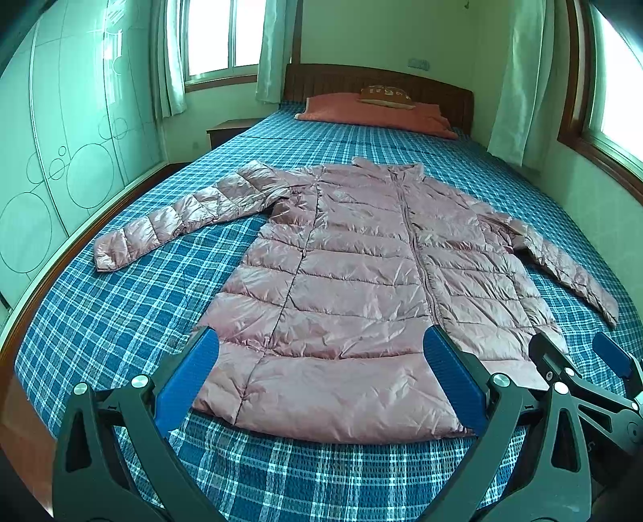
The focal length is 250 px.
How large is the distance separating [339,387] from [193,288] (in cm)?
22.7

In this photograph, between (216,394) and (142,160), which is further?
(142,160)

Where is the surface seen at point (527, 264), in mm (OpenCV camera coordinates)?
(410, 1, 376)

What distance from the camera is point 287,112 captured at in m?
1.471

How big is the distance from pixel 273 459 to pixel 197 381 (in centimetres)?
14.1

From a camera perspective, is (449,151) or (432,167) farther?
(449,151)

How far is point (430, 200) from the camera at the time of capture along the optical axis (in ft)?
1.685

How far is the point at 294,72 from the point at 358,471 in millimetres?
2110

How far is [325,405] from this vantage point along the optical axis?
0.184 metres

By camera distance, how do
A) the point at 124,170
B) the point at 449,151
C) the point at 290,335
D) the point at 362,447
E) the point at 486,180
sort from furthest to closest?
the point at 124,170 → the point at 449,151 → the point at 486,180 → the point at 290,335 → the point at 362,447

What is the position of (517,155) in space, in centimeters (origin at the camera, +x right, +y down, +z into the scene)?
(82.9, -45.6, 74.4)

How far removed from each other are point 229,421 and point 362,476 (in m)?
0.125

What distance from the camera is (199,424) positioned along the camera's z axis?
178 millimetres

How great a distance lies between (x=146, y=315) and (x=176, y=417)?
264 mm

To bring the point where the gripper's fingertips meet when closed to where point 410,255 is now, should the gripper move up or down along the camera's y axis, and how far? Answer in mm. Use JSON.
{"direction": "up", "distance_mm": 46}

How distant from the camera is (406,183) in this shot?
1.895ft

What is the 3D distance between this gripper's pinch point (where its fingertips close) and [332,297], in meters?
0.165

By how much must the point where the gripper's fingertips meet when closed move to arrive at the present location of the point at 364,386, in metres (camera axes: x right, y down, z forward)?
(0.038, 0.074, 0.070)

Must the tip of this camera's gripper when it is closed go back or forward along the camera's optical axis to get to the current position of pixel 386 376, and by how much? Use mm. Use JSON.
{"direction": "forward", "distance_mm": 78}

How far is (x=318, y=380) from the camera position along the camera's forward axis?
0.678 ft

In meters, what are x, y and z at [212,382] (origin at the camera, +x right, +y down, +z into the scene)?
(-0.100, 0.109, 0.195)

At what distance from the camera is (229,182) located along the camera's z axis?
0.498 m

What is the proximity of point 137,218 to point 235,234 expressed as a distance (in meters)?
0.244

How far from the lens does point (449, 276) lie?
0.333m

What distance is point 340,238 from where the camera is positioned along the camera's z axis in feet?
1.246

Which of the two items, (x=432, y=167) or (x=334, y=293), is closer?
(x=334, y=293)

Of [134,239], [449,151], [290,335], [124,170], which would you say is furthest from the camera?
[124,170]
